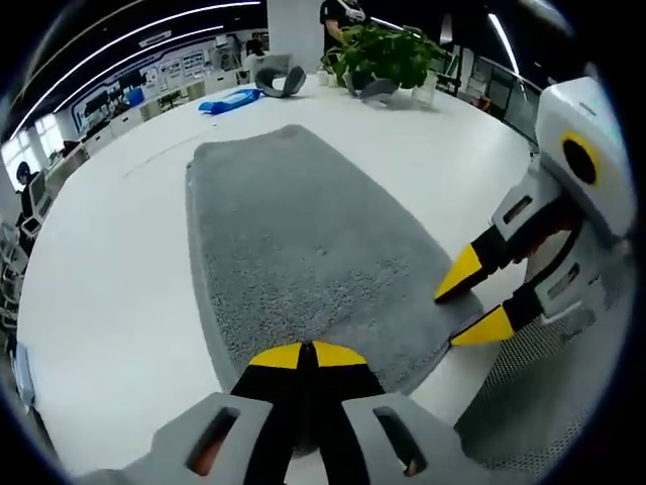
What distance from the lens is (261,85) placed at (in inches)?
20.85

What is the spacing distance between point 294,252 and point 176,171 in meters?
0.260

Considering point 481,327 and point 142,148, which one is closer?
point 481,327

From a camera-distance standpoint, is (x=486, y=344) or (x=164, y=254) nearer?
(x=486, y=344)

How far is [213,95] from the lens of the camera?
0.688 m

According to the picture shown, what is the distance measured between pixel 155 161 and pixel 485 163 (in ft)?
2.221

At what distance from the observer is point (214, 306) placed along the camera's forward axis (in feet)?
0.452

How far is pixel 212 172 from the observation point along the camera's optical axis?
0.239 m

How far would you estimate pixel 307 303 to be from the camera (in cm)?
14.3

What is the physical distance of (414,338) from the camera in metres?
0.127

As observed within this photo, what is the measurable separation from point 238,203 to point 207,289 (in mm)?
94

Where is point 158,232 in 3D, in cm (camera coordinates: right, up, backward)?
(-17.4, 1.5, -19.3)

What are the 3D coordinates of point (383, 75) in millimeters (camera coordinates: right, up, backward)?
(200, 500, -455)

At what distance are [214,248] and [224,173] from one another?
0.115 m

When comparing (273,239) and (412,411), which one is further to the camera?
(273,239)

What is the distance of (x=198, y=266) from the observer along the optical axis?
16.2 centimetres

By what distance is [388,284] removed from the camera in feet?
0.502

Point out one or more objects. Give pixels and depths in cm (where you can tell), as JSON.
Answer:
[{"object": "grey towel", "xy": [303, 232], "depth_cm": 18.1}, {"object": "white table", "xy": [111, 293]}]
